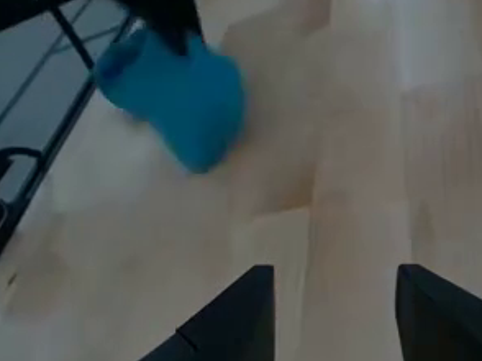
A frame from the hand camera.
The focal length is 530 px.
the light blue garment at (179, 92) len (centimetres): 8.2
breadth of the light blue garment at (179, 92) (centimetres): 5.5
